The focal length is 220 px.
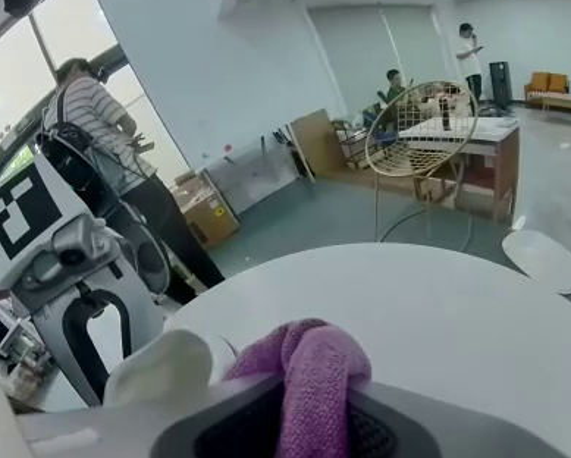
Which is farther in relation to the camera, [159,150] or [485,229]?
[159,150]

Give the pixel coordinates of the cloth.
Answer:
(317, 364)

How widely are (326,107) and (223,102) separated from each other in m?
1.461

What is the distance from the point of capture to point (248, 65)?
2619 mm

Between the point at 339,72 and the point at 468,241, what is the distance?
3.287 meters

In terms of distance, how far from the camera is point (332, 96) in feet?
10.283

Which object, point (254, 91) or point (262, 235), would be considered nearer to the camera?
point (262, 235)

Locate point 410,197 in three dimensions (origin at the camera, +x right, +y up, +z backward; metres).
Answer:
(0.904, 0.255, -1.495)

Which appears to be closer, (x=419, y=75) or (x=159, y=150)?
(x=159, y=150)

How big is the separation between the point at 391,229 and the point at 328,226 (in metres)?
0.488

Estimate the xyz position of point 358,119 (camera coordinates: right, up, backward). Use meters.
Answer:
(0.895, 1.402, -2.641)

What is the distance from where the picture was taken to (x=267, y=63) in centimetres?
269.4

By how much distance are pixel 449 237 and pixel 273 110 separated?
268.1cm

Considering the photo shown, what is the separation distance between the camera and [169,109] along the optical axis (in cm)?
242.8

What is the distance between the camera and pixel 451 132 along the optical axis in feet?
3.054

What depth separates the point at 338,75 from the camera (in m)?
3.099

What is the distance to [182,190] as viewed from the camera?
2401mm

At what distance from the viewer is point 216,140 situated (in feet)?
8.855
